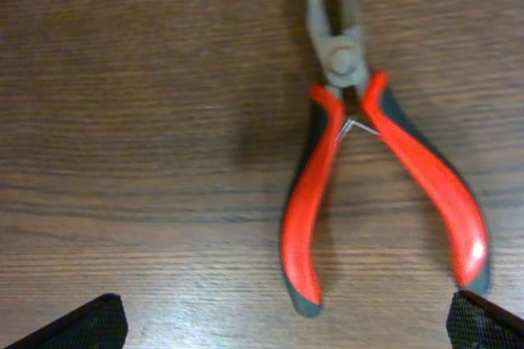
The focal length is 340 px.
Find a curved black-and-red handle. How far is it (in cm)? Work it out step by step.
Position in the image: (315, 167)
Edge pixels: (296, 309), (323, 87)
Size in pixels = √((323 - 296)² + (309 - 87)²) = 224 px
Actual size ≈ 8.3 cm
Distance = focal length · actual size / size in pixels = 340 · 8.3 / 224 = 12.6 cm
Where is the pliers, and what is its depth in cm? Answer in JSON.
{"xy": [341, 52], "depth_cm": 10.3}
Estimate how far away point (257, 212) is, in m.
0.132
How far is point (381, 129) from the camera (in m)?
0.106
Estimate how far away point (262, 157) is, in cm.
12.6
